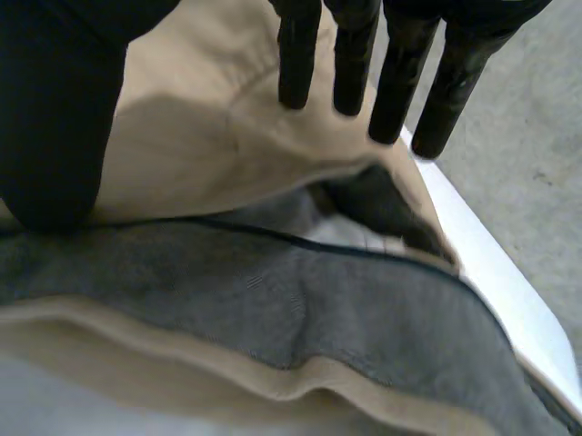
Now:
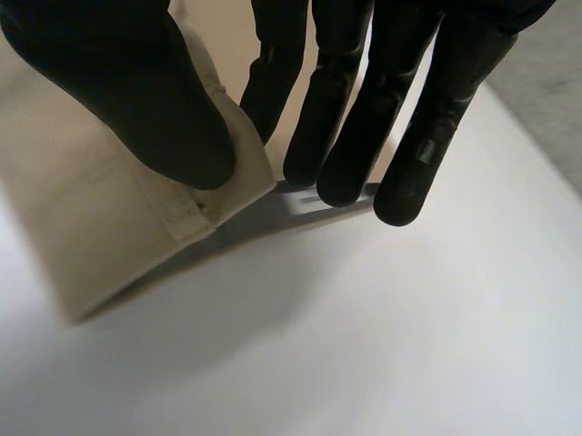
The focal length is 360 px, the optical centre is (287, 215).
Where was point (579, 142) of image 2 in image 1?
[458, 143]
